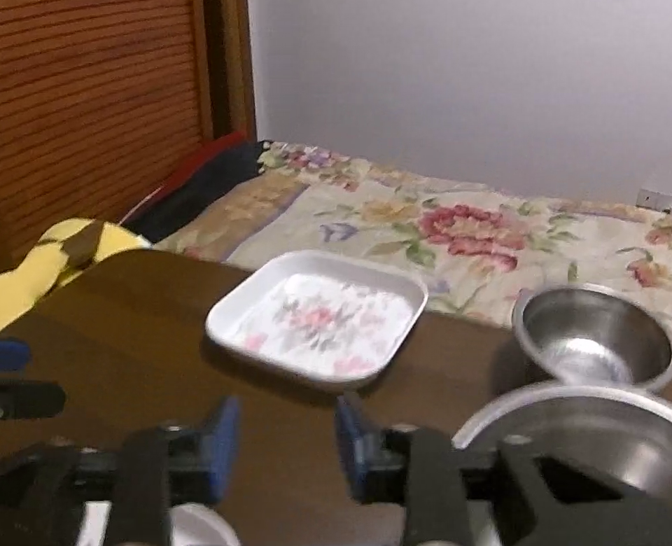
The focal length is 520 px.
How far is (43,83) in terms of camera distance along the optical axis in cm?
84.0

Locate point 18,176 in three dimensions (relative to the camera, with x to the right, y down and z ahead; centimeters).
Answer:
(-60.5, -19.1, 84.4)

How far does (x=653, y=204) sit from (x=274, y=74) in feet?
5.900

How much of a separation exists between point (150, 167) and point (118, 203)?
5.13 inches

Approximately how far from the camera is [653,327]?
0.333m

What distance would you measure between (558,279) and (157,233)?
850mm

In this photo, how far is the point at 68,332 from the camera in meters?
0.405

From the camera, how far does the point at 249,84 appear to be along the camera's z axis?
2302mm

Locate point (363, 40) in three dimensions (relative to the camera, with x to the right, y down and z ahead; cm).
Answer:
(13.3, -99.6, 206.4)

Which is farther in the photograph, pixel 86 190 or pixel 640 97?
pixel 640 97

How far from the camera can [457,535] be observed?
6.1 cm

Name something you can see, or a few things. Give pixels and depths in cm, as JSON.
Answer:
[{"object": "dark table", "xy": [120, 329], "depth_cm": 41.0}, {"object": "bed", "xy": [533, 238], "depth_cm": 114.1}]

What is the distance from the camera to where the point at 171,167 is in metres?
1.261

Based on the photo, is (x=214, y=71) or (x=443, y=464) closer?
(x=443, y=464)

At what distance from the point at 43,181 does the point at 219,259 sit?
400 millimetres

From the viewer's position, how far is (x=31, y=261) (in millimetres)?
602

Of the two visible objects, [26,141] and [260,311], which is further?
[26,141]

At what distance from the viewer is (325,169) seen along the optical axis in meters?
1.432
